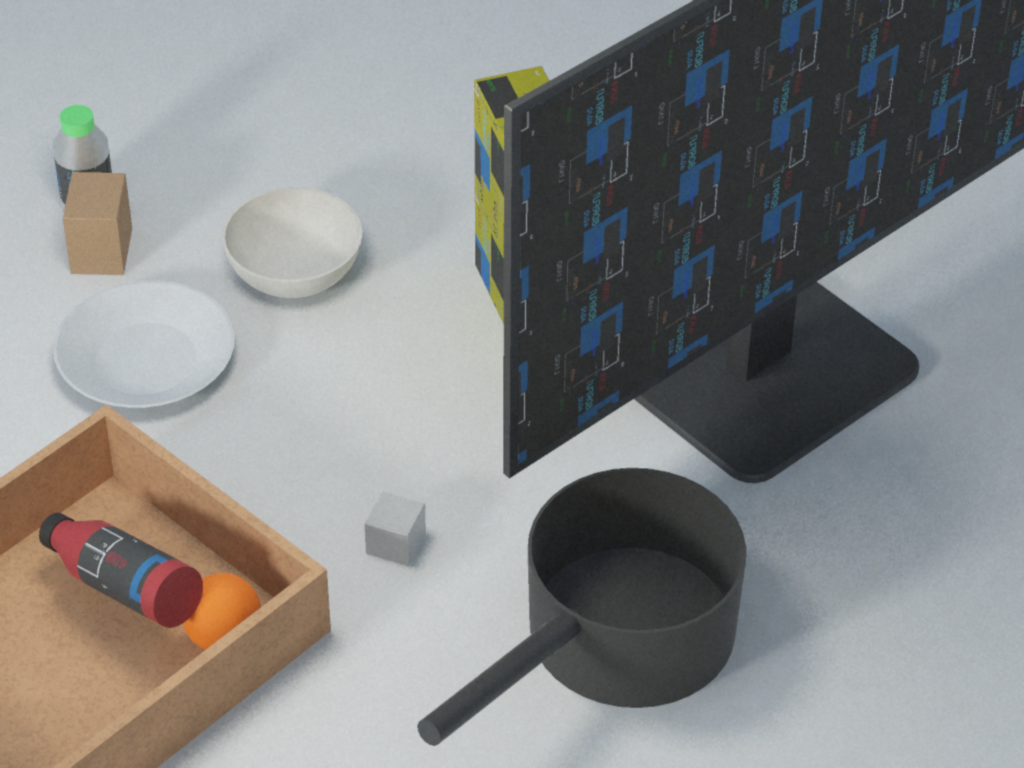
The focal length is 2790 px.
Q: the spot at column 628, row 733 further than 1.3 metres from cam
A: yes
Q: I'm wondering how far the box at column 97, row 223 is from the bottle at column 125, row 568.
A: 0.43 metres
Q: Find the distance between the bottle at column 125, row 568 and the camera.
A: 2.15 metres
Q: What's the length of the vector from the spot at column 602, row 643 to the block at column 395, row 528?
A: 0.22 metres
Q: How far is the spot at column 810, row 205 away from the bowl at column 292, row 241?
A: 0.51 metres
Q: How far do you reckon the spot at column 628, row 733 is from the spot at column 488, row 353?
A: 0.43 metres
